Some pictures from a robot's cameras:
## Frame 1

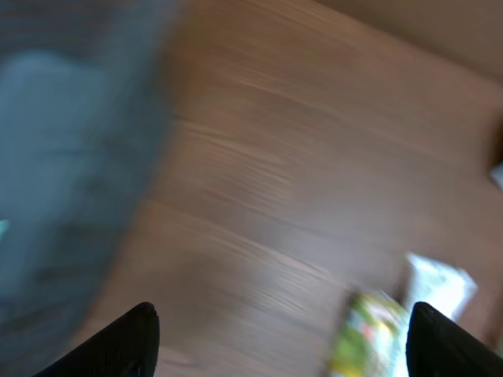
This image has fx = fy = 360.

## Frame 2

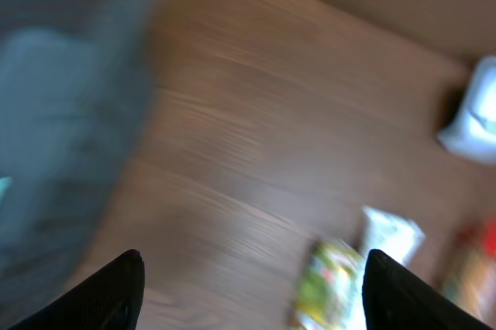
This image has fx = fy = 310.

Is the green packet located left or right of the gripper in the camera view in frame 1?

right

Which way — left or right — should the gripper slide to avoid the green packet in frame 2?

left

